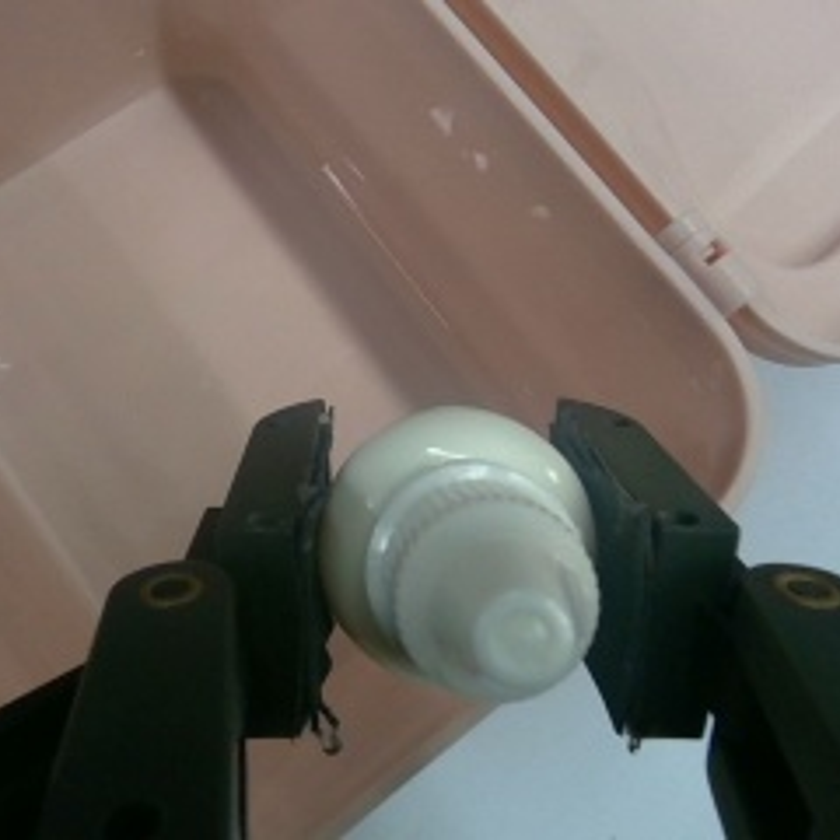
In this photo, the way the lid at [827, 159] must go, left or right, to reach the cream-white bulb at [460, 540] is left.
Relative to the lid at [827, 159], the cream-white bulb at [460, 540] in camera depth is closer.
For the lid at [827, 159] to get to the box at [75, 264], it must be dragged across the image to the left.
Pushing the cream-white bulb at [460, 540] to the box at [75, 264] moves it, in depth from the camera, farther
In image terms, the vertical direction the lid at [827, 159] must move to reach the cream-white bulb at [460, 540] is down.
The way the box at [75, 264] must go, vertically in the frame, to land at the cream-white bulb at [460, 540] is down.
